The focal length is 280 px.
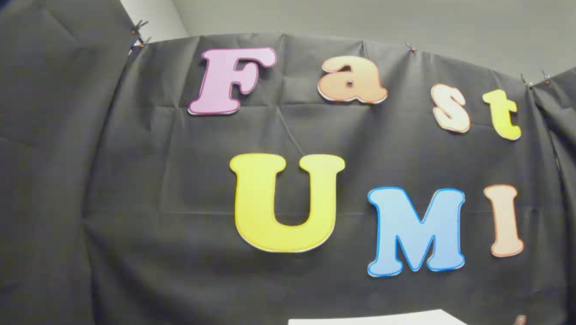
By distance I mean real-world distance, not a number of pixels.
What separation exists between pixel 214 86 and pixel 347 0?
1695 millimetres

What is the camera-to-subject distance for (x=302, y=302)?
2.329ft

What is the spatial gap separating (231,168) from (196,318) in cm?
53.8

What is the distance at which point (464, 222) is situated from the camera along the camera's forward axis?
2.702 ft

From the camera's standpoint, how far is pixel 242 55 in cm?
102.8

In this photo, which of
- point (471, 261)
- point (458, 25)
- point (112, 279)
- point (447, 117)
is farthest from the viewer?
point (458, 25)

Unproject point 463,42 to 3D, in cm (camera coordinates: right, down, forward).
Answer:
(145.6, -129.9, 187.8)

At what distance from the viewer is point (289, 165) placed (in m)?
0.89

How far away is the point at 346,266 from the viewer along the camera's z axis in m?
0.76

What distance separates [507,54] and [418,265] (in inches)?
93.85

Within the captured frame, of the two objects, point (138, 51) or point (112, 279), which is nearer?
point (112, 279)

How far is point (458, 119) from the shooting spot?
962 mm

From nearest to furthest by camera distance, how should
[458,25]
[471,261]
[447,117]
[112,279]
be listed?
1. [112,279]
2. [471,261]
3. [447,117]
4. [458,25]

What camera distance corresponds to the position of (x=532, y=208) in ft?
2.72

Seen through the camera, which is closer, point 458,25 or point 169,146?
point 169,146

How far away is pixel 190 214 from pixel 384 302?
2.242ft

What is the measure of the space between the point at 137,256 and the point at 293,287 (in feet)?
1.63

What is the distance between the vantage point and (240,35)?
3.499ft

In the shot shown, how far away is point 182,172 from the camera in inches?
33.48

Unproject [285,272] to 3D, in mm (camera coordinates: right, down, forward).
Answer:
(-12, 359, 745)

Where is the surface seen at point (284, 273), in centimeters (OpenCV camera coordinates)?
(-1.8, 36.2, 74.4)

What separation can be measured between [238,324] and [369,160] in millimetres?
728

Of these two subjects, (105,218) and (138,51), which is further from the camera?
(138,51)
